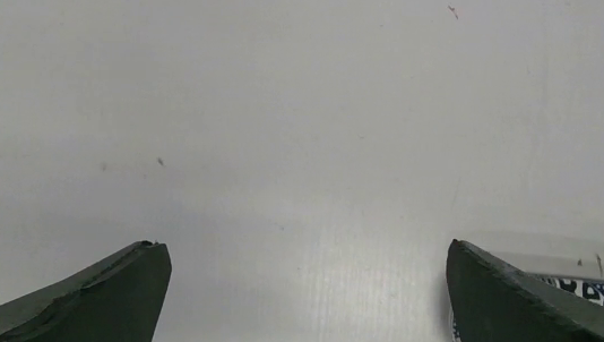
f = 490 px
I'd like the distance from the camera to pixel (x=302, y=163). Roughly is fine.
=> approximately 33 cm
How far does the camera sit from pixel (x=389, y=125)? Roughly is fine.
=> approximately 33 cm
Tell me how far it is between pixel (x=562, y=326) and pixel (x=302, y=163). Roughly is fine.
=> approximately 26 cm
